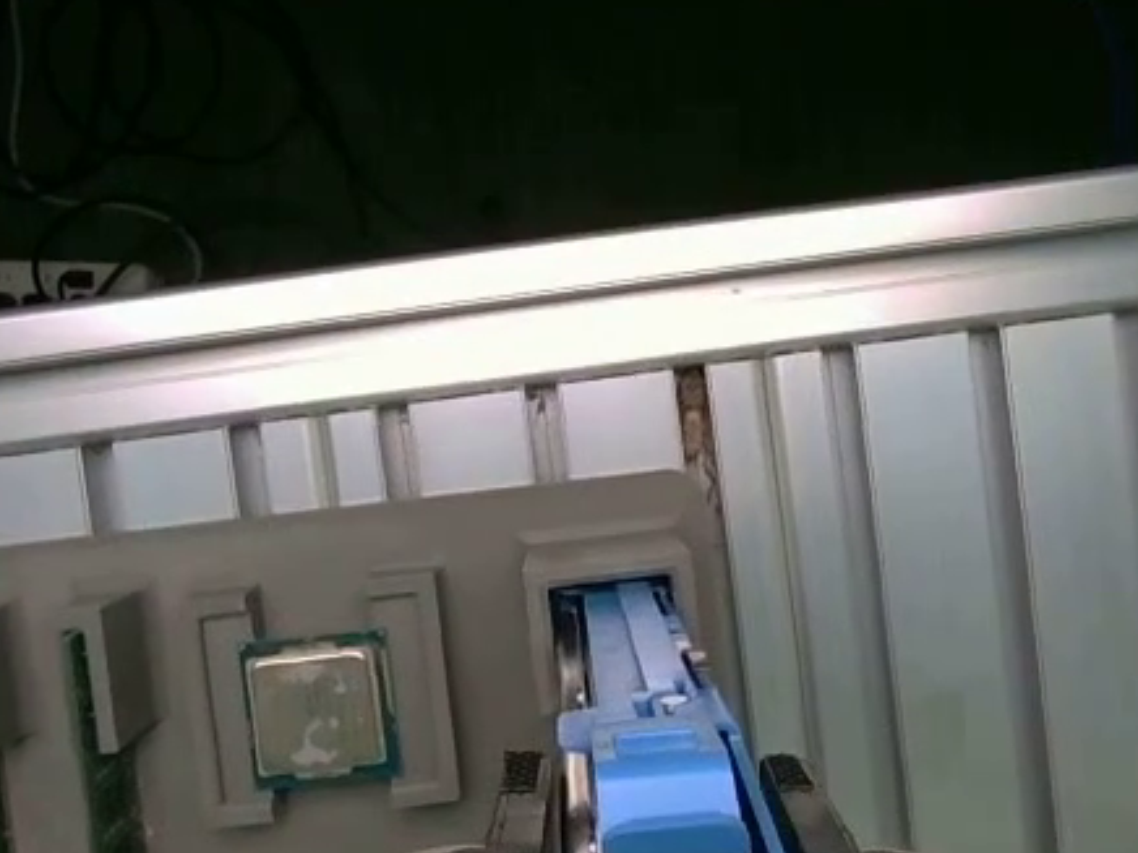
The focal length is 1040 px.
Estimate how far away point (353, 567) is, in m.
0.265
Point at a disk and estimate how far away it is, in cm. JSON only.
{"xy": [643, 658], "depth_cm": 18.5}
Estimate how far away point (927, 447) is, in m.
0.278
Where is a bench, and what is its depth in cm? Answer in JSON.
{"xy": [1011, 491], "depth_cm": 27.9}
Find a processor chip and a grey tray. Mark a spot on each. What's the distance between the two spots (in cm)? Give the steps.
Processor chip: at (311, 705), depth ≈ 25.4 cm
Grey tray: at (465, 543), depth ≈ 26.7 cm
Offset across the image ≈ 5.3 cm
Depth offset = 26.7 − 25.4 = 1.3 cm
Straight-line distance = √(offset across the image² + depth offset²) = √(5.3² + 1.3²) = 5.5 cm
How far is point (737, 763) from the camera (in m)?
0.143
